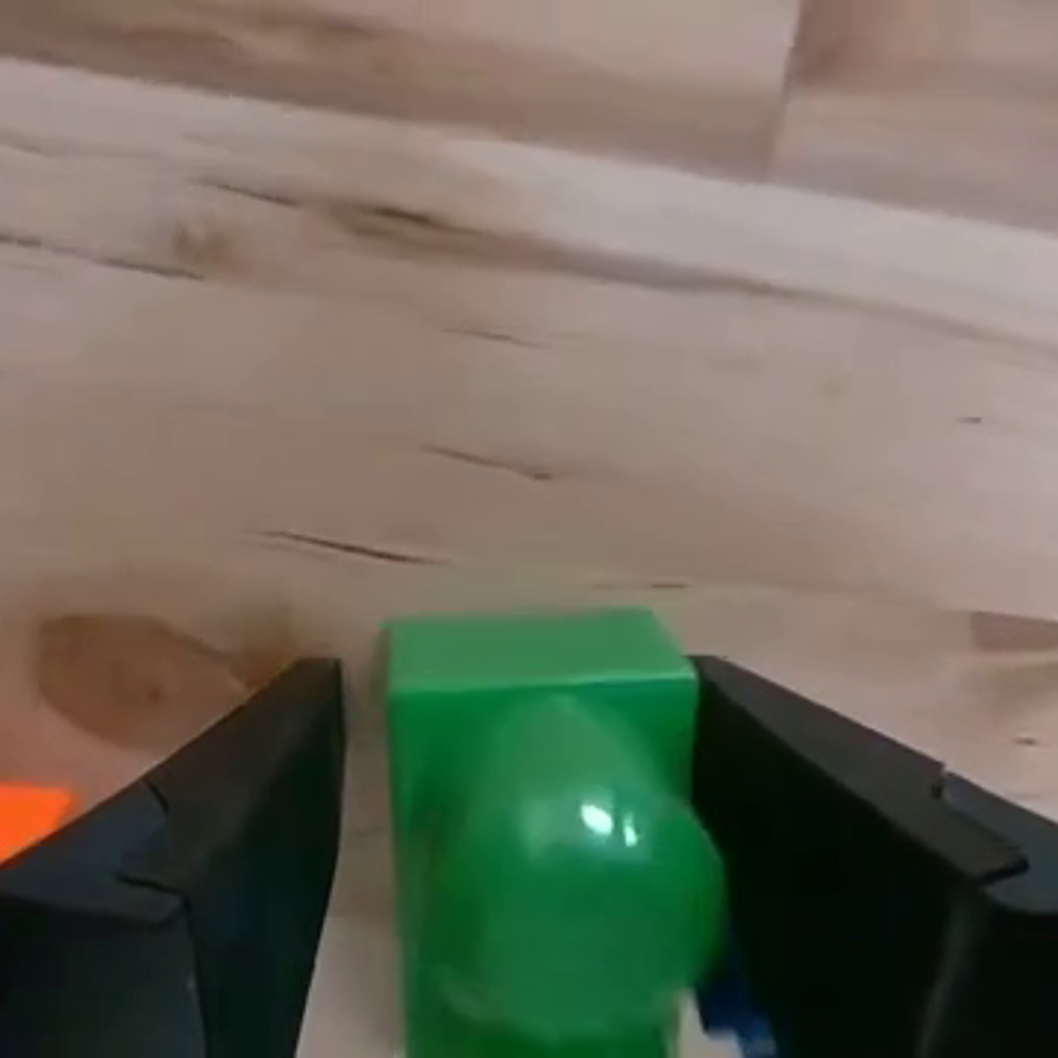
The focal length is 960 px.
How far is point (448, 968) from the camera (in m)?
0.08
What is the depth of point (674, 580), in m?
0.11
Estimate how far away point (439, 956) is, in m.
0.08
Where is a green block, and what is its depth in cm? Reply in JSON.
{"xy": [542, 809], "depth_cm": 7.8}
